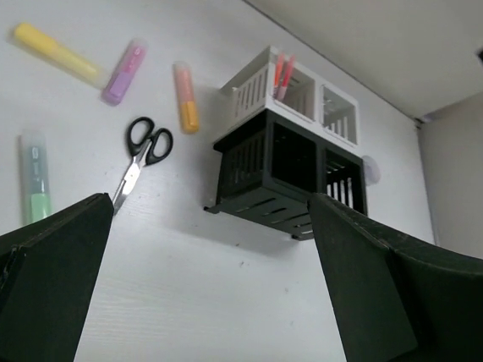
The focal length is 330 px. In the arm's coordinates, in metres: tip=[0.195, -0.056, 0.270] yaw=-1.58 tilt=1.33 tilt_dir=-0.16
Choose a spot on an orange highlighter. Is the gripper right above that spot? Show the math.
Orange highlighter: pixel (182, 69)
Where the gripper would land: (88, 261)
Gap right in the image ≈ 0.094 m
Gap up in the image ≈ 0.290 m
Image right, in the arm's axes = (cos(yaw), sin(yaw)) = (cos(-1.58), sin(-1.58)) = (-0.009, -1.000)
Image up, in the arm's axes = (-sin(yaw), cos(yaw)) = (1.000, -0.009)
Move = gap right × image right + gap up × image up = 0.094 × (-0.009, -1.000) + 0.290 × (1.000, -0.009) = (0.289, -0.097) m
Goal = tip + move = (0.195, -0.056) + (0.289, -0.097) = (0.484, -0.153) m
Length of the move = √(0.289² + (-0.097)²) = 0.305 m
Lined up (within 0.02 m)? 0.305 ≥ 0.02, so no
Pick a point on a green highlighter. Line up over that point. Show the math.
Green highlighter: pixel (37, 200)
Where the gripper would land: (88, 261)
Gap right in the image ≈ -0.062 m
Gap up in the image ≈ 0.054 m
Image right, in the arm's axes = (cos(yaw), sin(yaw)) = (cos(-1.58), sin(-1.58)) = (-0.009, -1.000)
Image up, in the arm's axes = (-sin(yaw), cos(yaw)) = (1.000, -0.009)
Move = gap right × image right + gap up × image up = -0.062 × (-0.009, -1.000) + 0.054 × (1.000, -0.009) = (0.055, 0.062) m
Goal = tip + move = (0.195, -0.056) + (0.055, 0.062) = (0.250, 0.006) m
Length of the move = √(0.055² + 0.062²) = 0.083 m
Lined up before moving (within 0.02 m)? 0.083 ≥ 0.02, so no
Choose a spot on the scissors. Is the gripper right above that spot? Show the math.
Scissors: pixel (140, 150)
Where the gripper would land: (88, 261)
Gap right in the image ≈ 0.045 m
Gap up in the image ≈ 0.142 m
Image right, in the arm's axes = (cos(yaw), sin(yaw)) = (cos(-1.58), sin(-1.58)) = (-0.009, -1.000)
Image up, in the arm's axes = (-sin(yaw), cos(yaw)) = (1.000, -0.009)
Move = gap right × image right + gap up × image up = 0.045 × (-0.009, -1.000) + 0.142 × (1.000, -0.009) = (0.142, -0.046) m
Goal = tip + move = (0.195, -0.056) + (0.142, -0.046) = (0.337, -0.102) m
Length of the move = √(0.142² + (-0.046)²) = 0.149 m
Lined up (within 0.02 m)? 0.149 ≥ 0.02, so no
